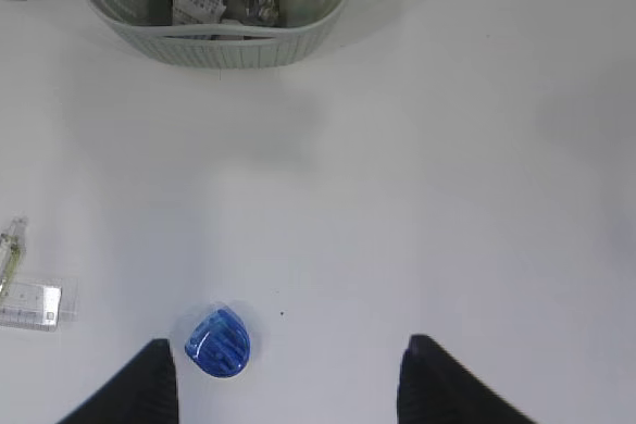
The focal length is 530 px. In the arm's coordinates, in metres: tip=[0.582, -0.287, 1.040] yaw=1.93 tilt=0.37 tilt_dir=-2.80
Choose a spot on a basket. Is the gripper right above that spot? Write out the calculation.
Basket: pixel (279, 46)
Spot straight below the gripper: (275, 255)
Offset right in the picture ≈ 0.002 m
Offset up in the picture ≈ 0.123 m
Picture right, in the arm's axes = (cos(yaw), sin(yaw)) = (cos(1.93), sin(1.93)) = (-0.352, 0.936)
Picture up, in the arm's axes = (-sin(yaw), cos(yaw)) = (-0.936, -0.352)
Move = offset right × picture right + offset up × picture up = 0.002 × (-0.352, 0.936) + 0.123 × (-0.936, -0.352) = (-0.116, -0.041) m
Goal = tip + move = (0.582, -0.287) + (-0.116, -0.041) = (0.466, -0.328) m
Length of the move = √((-0.116)² + (-0.041)²) = 0.123 m
Lined up (within 0.02 m)? 0.123 ≥ 0.02, so no
